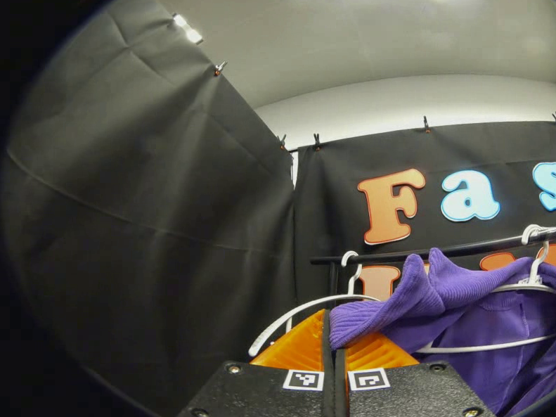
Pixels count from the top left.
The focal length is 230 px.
1. Of the spot at pixel x=265, y=39 and the spot at pixel x=192, y=155, which one is farther from the camera?
The spot at pixel x=265, y=39.
2. Of the spot at pixel x=398, y=130 and the spot at pixel x=385, y=114, which one is farther from the camera?
The spot at pixel x=385, y=114.
3. Of the spot at pixel x=401, y=328 and the spot at pixel x=350, y=197, which one is farther from the camera?
The spot at pixel x=350, y=197.
4. At what distance from the camera does the spot at pixel x=291, y=169 appear?
104.6 cm.
5. What distance separates the spot at pixel x=385, y=114 from the spot at pixel x=291, y=169?
145.1 cm.
6. Please compute the straight-line distance between the spot at pixel x=265, y=39 and the spot at pixel x=192, y=155.
195.7 cm.
